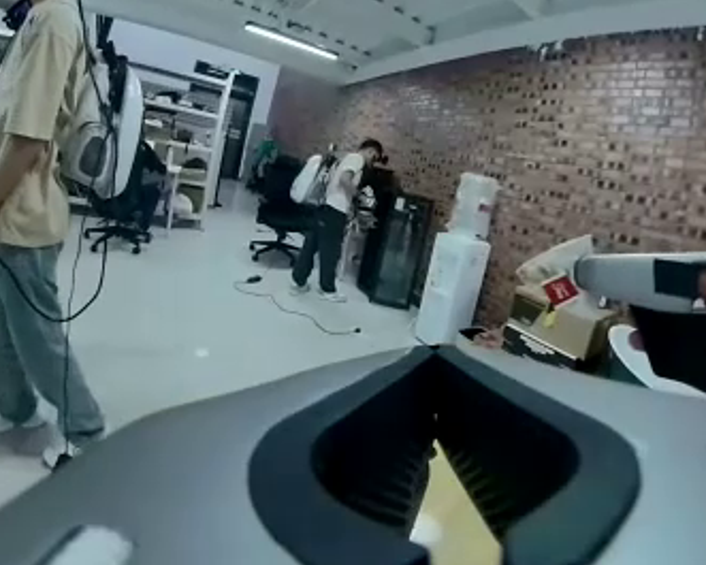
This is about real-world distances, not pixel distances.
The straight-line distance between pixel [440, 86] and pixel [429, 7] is 0.83 metres.
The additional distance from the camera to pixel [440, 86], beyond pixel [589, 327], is 1.34 metres.
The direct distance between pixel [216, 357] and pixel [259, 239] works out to 2.45 metres.
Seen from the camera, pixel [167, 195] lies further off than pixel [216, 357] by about 1.63 metres.
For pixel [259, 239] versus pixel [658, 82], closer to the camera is pixel [658, 82].
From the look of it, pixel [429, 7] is 2.34 metres from the camera.
